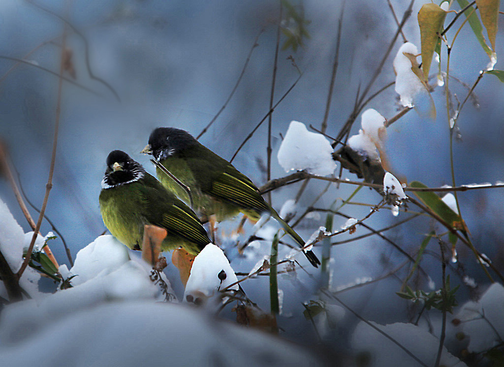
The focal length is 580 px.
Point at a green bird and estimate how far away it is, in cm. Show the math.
Location: (209, 180)
Edges: (149, 138), (318, 260)
Size in the image = √((318 − 149)² + (260 − 138)²) = 208 px
Physical size ≈ 21.5 cm
Distance = focal length × physical size / size in the image = 580 × 21.5 / 208 = 60.0 cm
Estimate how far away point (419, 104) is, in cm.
60.7
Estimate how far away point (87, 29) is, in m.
0.580
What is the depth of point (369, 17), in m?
0.626
